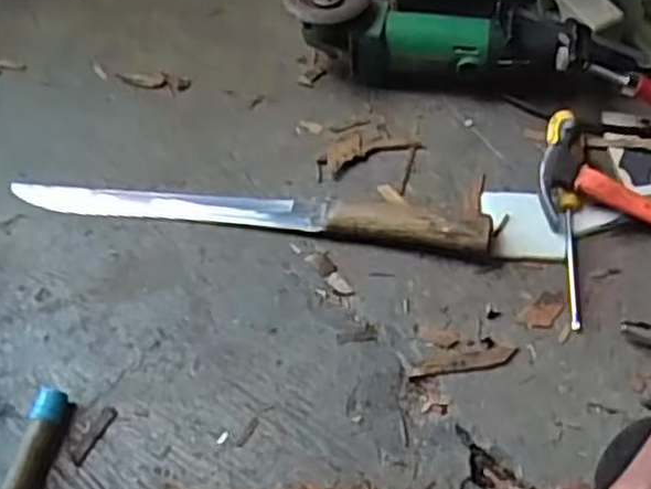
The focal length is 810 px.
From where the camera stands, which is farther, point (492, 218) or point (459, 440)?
point (492, 218)

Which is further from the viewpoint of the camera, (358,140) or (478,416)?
(358,140)

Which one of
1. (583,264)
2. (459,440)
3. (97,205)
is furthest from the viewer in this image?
(97,205)

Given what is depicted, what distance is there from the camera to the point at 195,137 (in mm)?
783

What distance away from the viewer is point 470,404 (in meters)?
0.618

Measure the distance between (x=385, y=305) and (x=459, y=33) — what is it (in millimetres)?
281

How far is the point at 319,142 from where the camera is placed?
772 millimetres

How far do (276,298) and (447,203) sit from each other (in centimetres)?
17.6

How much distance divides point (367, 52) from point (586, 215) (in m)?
0.259

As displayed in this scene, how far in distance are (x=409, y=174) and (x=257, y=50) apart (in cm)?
22.3

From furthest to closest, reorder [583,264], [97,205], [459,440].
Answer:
[97,205] → [583,264] → [459,440]

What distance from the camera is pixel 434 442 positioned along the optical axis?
60.3cm

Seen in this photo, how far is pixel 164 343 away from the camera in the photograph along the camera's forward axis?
66.3cm

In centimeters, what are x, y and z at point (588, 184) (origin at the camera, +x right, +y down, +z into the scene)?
(22.7, -5.1, 68.8)

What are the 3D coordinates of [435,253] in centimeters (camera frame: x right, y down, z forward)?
(9.4, 0.8, 69.3)

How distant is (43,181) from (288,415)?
1.082 ft

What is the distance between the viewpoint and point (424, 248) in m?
0.695

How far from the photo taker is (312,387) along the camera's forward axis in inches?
24.91

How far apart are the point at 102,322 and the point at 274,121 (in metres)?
0.247

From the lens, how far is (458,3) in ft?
2.921

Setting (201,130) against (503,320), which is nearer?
(503,320)

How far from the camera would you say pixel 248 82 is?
0.819 metres

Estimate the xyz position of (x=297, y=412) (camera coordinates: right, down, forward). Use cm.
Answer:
(-2.0, 12.5, 62.4)
